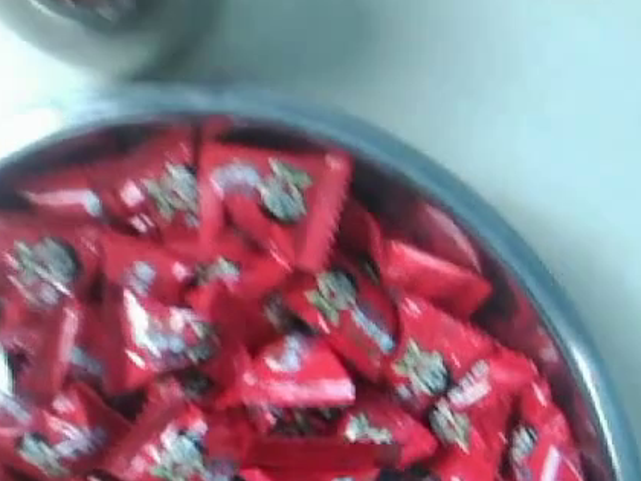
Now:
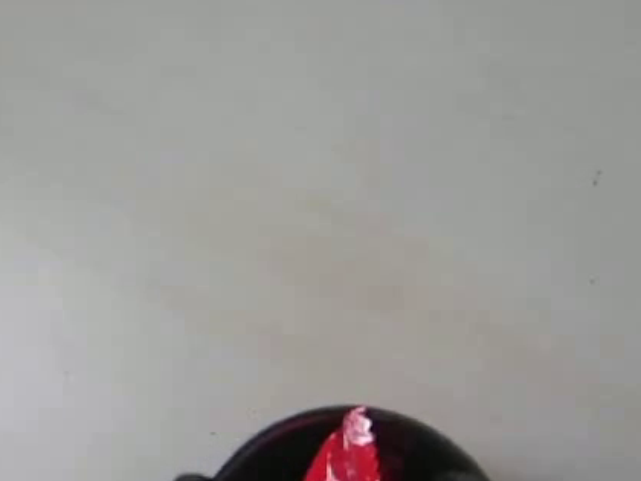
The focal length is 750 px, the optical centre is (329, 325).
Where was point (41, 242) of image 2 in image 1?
out of view
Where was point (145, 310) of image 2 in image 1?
out of view
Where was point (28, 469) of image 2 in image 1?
out of view
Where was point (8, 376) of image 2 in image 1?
out of view
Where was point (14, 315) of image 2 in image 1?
out of view
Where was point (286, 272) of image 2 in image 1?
out of view
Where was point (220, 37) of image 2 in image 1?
out of view
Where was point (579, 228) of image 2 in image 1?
out of view
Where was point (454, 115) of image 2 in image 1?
out of view
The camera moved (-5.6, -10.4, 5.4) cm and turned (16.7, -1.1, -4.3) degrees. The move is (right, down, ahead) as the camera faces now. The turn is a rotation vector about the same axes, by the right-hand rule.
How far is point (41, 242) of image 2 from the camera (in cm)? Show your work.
Match in image 1: out of view, so can't triangulate
Depth by eye ≈ 25.6 cm
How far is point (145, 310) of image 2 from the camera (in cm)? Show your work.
Match in image 1: out of view, so can't triangulate
Depth by eye ≈ 24.4 cm
